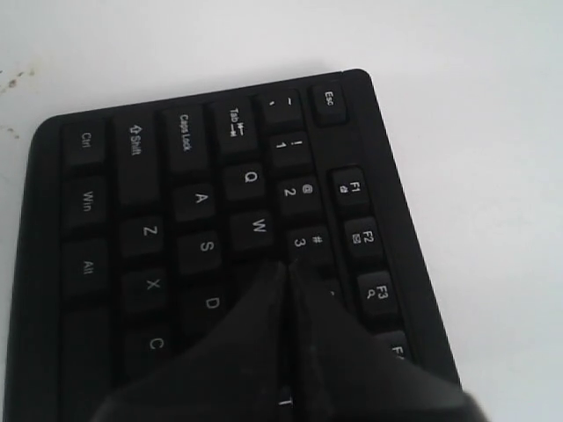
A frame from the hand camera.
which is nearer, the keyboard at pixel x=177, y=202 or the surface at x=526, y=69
keyboard at pixel x=177, y=202
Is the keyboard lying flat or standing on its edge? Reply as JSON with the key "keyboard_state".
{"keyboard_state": "lying flat"}
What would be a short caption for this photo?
Black keyboard on a white surface
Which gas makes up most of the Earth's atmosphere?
Nitrogen makes up most of the Earth's atmosphere.
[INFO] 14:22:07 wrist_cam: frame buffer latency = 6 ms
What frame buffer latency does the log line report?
The log line reports a frame buffer latency of 6 ms.
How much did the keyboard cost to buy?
Can't tell from the photo
